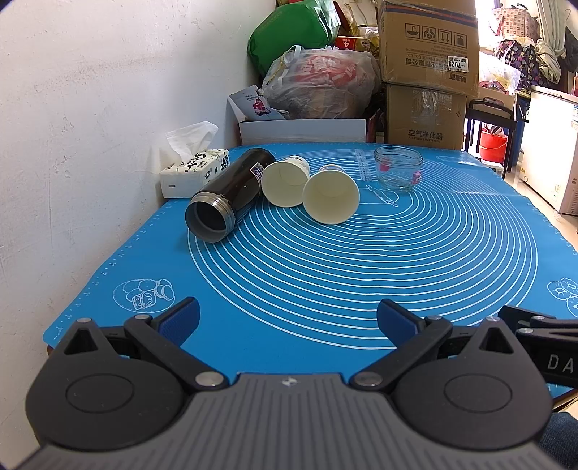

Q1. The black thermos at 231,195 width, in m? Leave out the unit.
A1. 0.056

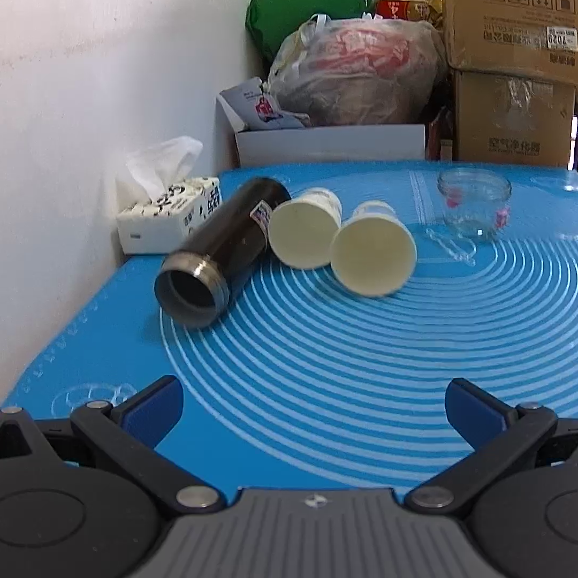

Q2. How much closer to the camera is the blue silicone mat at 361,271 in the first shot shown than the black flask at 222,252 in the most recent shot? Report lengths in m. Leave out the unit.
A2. 0.051

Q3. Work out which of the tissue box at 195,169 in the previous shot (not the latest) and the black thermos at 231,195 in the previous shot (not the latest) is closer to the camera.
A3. black thermos

